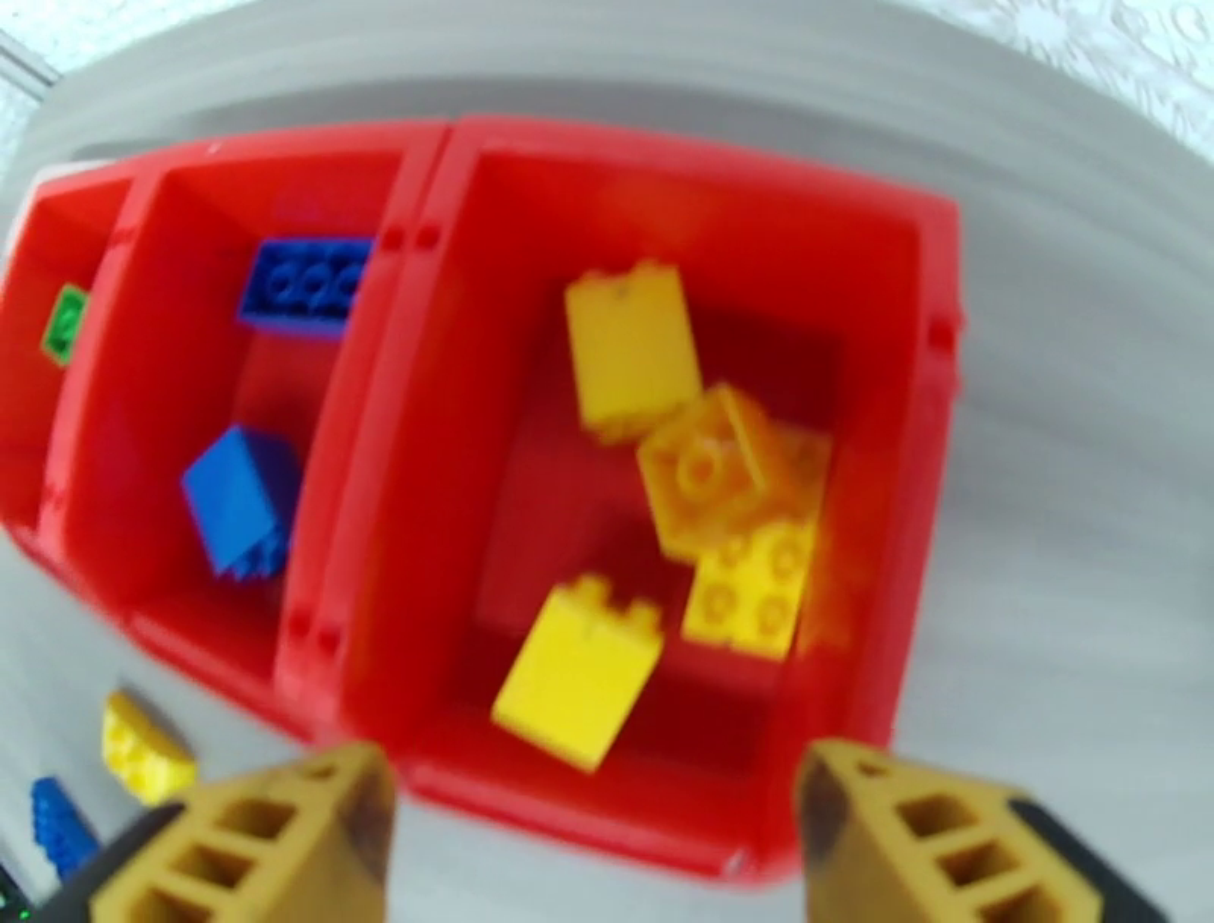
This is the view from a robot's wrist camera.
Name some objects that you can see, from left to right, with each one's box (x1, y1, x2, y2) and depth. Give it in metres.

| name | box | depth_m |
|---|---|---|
| red plastic bin | [38, 123, 448, 733] | 0.179 |
| yellow toy brick | [102, 691, 197, 806] | 0.197 |
| blue toy brick | [182, 425, 302, 581] | 0.180 |
| blue toy brick | [238, 238, 372, 335] | 0.199 |
| red plastic bin | [308, 118, 962, 880] | 0.164 |
| yellow toy brick | [492, 575, 663, 773] | 0.157 |
| yellow toy brick | [565, 263, 703, 443] | 0.165 |
| yellow toy brick | [637, 384, 810, 563] | 0.160 |
| yellow toy brick | [681, 425, 832, 659] | 0.174 |
| orange toy brick | [777, 424, 833, 518] | 0.177 |

